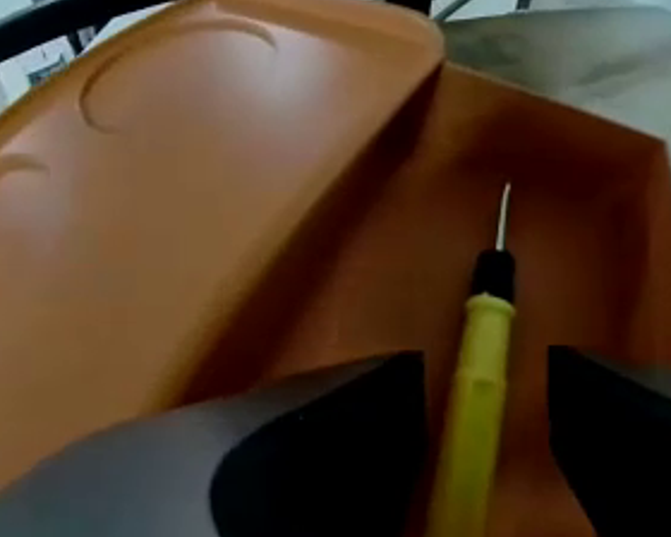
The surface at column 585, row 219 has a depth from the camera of 0.143 meters.
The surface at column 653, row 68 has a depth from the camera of 0.221 meters.
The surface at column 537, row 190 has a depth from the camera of 0.154 meters.
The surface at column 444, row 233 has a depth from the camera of 0.152 meters.
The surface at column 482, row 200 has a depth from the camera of 0.156 meters.
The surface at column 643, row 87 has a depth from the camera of 0.206 meters.
